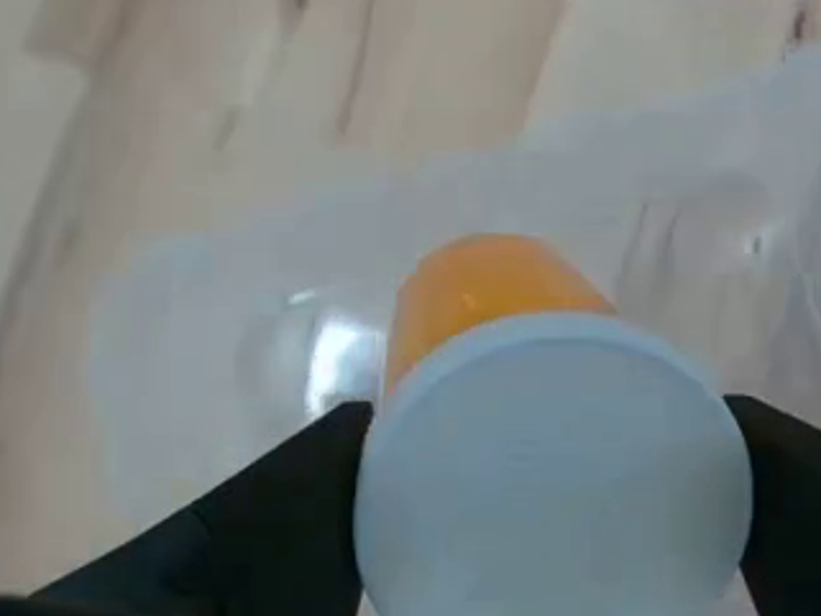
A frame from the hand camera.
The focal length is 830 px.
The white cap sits 2.2 cm from the gripper's fingertips.
